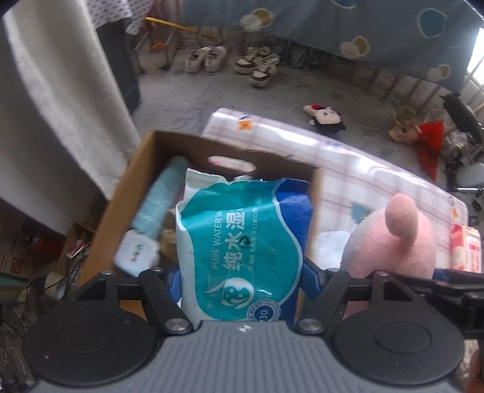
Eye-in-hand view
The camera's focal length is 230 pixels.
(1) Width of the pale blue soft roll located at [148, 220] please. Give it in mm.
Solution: About 46 mm.
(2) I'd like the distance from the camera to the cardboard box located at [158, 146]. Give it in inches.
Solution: The depth is 14.6 in.
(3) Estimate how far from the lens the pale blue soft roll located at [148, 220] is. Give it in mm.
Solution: It's roughly 333 mm from the lens.
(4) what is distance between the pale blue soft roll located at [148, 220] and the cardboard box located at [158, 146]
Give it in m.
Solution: They're about 0.133 m apart.
